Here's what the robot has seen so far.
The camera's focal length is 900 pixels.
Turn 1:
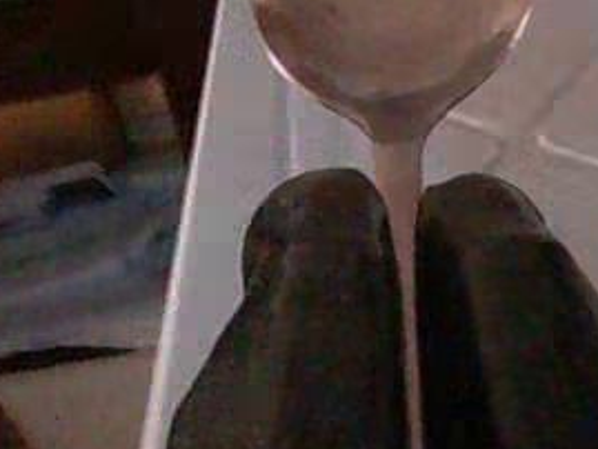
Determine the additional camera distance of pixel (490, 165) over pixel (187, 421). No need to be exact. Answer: 17 centimetres
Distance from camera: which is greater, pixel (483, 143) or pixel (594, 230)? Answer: pixel (483, 143)
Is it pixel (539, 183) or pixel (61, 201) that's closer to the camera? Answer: pixel (539, 183)
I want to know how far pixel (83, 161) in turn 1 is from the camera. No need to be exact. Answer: 109 centimetres
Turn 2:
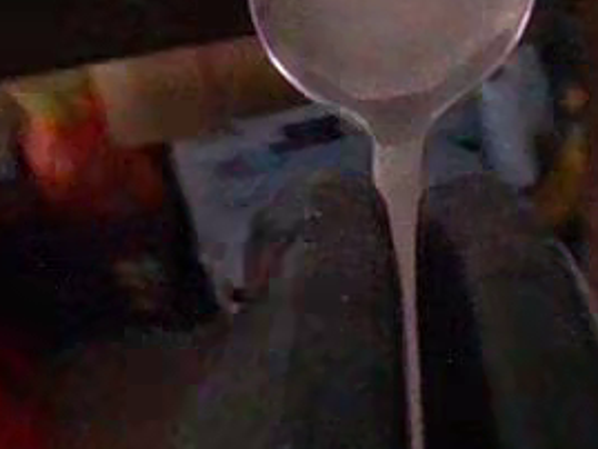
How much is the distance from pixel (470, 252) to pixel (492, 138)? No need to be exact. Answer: 105 centimetres
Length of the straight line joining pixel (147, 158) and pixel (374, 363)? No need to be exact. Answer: 117 centimetres
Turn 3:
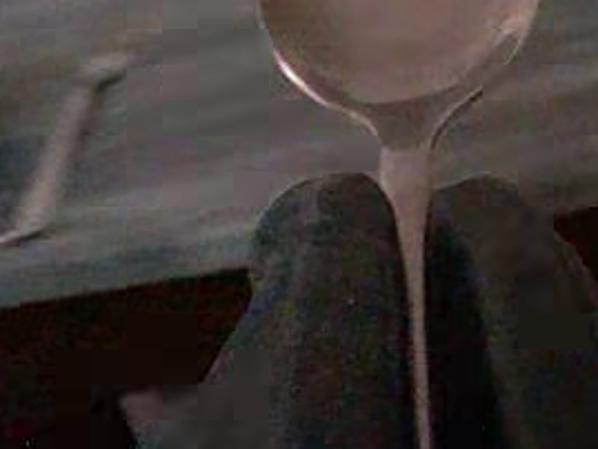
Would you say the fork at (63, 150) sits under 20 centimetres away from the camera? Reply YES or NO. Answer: NO
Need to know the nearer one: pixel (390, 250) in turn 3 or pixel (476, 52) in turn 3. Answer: pixel (390, 250) in turn 3
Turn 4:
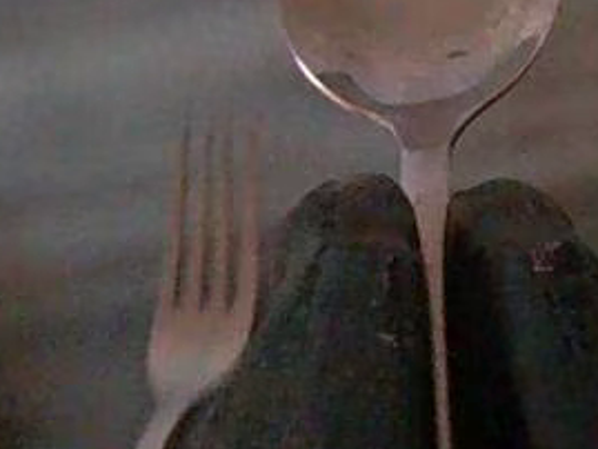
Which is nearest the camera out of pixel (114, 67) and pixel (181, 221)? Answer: pixel (181, 221)
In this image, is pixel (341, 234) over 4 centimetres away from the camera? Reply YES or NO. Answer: YES
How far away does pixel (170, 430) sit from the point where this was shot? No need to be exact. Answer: 17 centimetres
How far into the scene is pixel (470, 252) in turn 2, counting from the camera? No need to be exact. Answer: 8 centimetres
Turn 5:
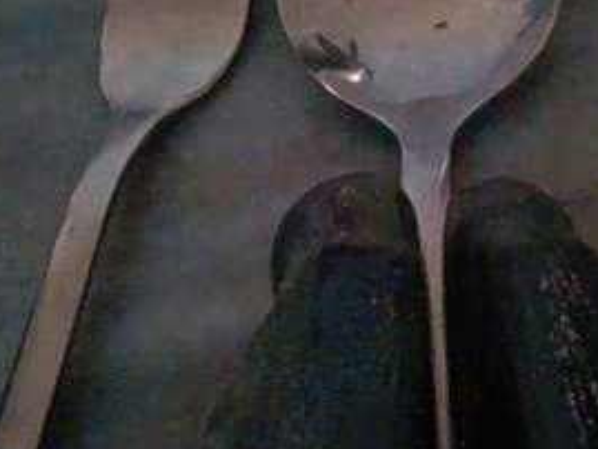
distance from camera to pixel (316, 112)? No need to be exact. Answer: 12 centimetres
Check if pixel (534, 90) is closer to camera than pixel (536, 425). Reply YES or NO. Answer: NO
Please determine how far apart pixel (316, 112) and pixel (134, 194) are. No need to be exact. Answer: 3 centimetres
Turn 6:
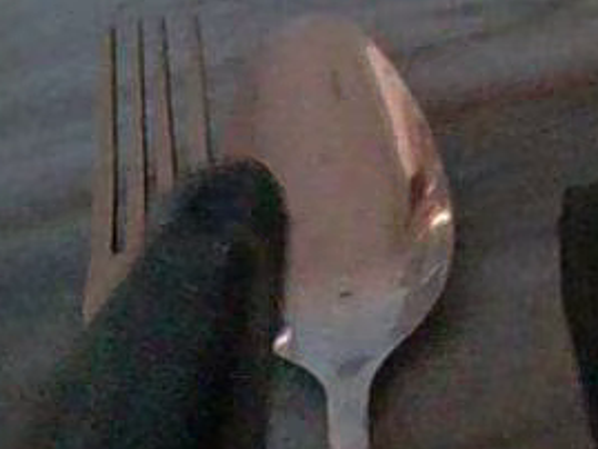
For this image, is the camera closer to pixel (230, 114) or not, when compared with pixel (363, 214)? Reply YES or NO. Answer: NO
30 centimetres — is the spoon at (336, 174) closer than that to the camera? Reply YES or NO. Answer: YES
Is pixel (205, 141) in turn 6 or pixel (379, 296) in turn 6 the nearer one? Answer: pixel (379, 296) in turn 6
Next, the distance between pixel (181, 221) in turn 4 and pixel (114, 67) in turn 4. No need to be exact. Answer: 9 centimetres
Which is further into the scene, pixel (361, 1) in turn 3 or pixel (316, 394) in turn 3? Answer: pixel (361, 1) in turn 3
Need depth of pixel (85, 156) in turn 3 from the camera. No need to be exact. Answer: 37 centimetres
